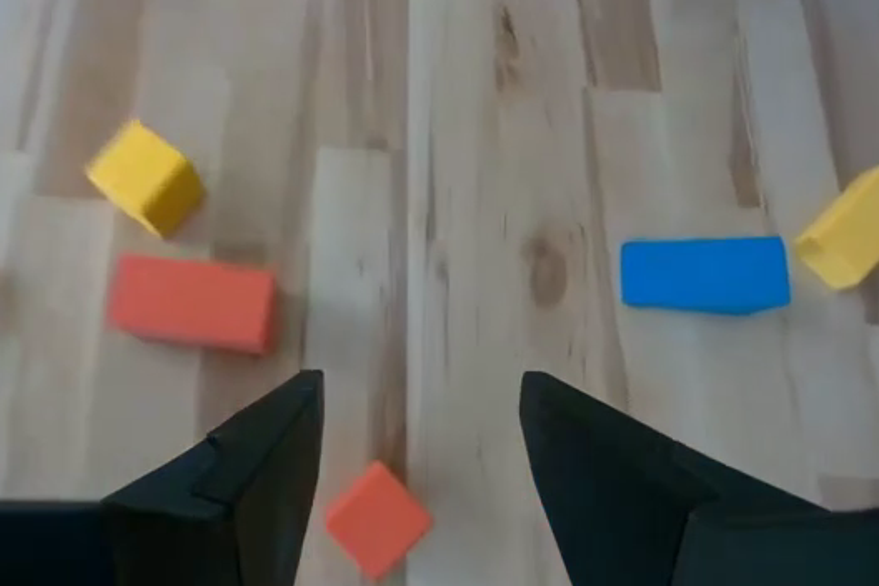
Query: How should the jaws travel relative to themselves to get to the small red cube? No need to be exact.
Result: left by 1 centimeter, down by 8 centimeters, forward by 6 centimeters
